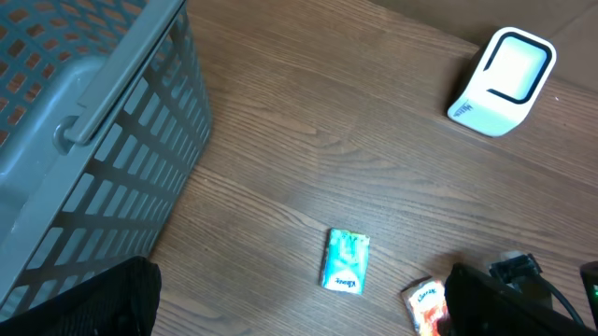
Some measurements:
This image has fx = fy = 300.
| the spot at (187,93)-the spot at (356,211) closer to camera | the spot at (187,93) |
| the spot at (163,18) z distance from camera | 0.17m |
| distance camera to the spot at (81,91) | 0.43m |
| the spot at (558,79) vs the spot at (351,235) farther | the spot at (558,79) |
